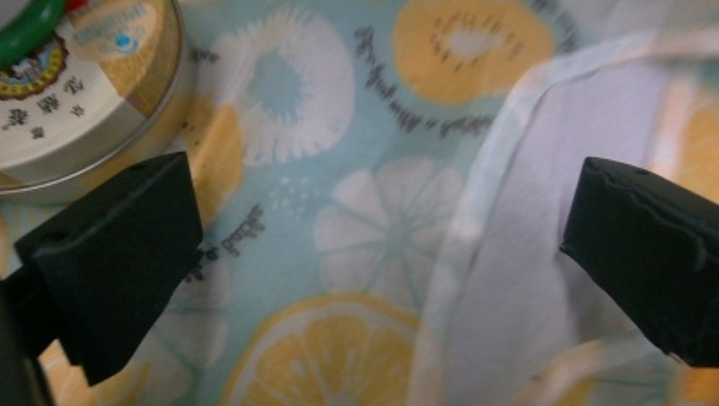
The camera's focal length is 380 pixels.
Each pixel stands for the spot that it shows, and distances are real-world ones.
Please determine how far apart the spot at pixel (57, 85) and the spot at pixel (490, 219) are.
That's roughly 10.3 cm.
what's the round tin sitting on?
A fruit-patterned cloth.
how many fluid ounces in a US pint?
A US pint is 16 US fluid ounces.
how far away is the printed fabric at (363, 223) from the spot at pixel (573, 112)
Looks like 7.1 cm.
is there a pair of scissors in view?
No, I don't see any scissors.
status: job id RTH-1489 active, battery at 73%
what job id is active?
The active job id is RTH-1489.
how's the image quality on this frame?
Dim, soft and a bit grainy.
